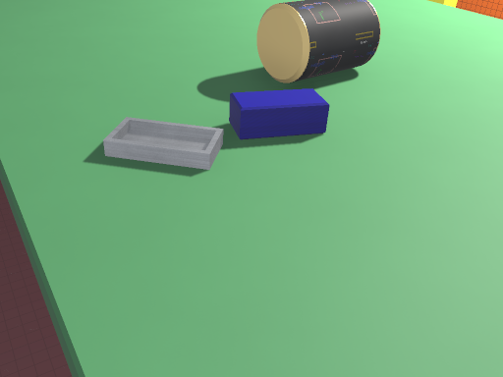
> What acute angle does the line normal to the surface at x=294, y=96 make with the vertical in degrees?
0 deg
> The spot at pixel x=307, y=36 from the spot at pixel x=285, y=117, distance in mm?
110 millimetres
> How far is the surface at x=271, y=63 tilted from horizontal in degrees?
90 deg
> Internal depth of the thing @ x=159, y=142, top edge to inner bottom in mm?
8 millimetres
